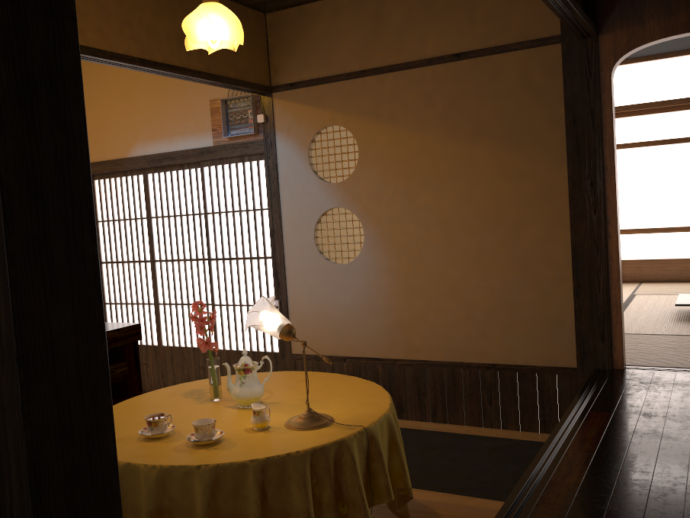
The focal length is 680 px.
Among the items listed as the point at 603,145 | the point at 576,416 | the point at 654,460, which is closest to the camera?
the point at 654,460

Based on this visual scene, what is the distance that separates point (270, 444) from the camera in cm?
246

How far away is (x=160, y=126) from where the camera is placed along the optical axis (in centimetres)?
570

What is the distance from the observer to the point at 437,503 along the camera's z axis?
345 centimetres

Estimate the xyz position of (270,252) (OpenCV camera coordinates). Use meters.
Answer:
(-0.79, -0.07, 7.13)

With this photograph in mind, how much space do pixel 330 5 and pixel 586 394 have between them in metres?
3.13

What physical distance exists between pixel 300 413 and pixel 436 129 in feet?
7.90

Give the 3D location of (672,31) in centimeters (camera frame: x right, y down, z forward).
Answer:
(185, -128, 378)

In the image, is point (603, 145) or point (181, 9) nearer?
point (603, 145)

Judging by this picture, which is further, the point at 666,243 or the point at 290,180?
the point at 666,243

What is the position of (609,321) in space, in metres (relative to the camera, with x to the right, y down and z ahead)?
(1.61, 0.38, 4.09)

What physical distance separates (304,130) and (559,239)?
201 centimetres

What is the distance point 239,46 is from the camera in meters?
4.80

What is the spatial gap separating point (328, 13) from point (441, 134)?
4.07 ft

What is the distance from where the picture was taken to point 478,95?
4.35m

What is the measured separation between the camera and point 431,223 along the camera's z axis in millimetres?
4596

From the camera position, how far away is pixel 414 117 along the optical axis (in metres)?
4.58

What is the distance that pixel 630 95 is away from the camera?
11.6 metres

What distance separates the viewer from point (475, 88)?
436 centimetres

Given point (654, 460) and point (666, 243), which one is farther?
point (666, 243)

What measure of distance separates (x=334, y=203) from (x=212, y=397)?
86.3 inches

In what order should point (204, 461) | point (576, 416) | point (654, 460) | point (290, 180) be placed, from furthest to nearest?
1. point (290, 180)
2. point (576, 416)
3. point (654, 460)
4. point (204, 461)

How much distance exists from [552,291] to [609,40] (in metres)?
1.54
